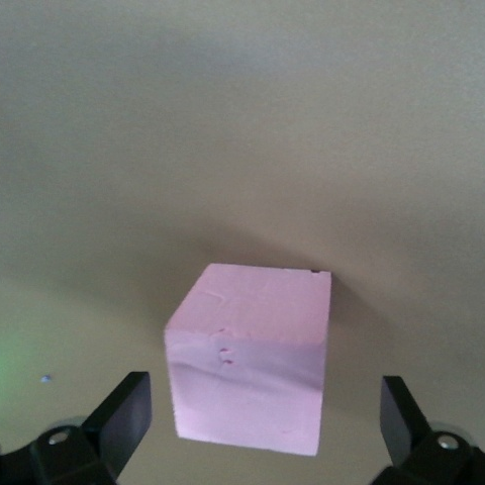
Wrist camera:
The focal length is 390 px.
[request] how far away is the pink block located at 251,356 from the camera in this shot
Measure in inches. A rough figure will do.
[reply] Looks like 6 inches.
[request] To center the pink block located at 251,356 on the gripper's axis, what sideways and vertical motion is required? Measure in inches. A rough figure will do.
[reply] Shift 0 inches to the left and 1 inch up.
